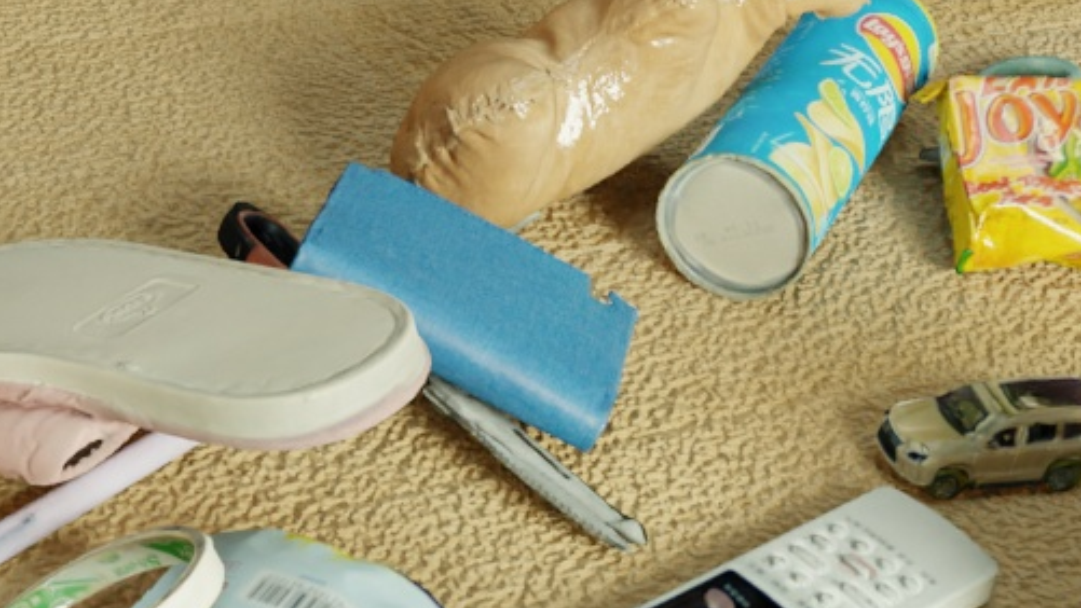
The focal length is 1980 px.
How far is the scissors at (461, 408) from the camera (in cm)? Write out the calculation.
Opposite edges: (223, 216), (646, 544)
Real size across the view ≈ 20.8 cm
Size in the image = √((646 − 223)² + (544 − 216)²) = 535 px
Depth = focal length × real size / size in the image = 1980 × 20.8 / 535 = 77.0 cm
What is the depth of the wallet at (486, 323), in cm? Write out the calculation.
Opposite edges: (310, 225), (620, 387)
Real size across the view ≈ 13.5 cm
Size in the image = √((620 − 310)² + (387 − 225)²) = 350 px
Depth = focal length × real size / size in the image = 1980 × 13.5 / 350 = 76.4 cm
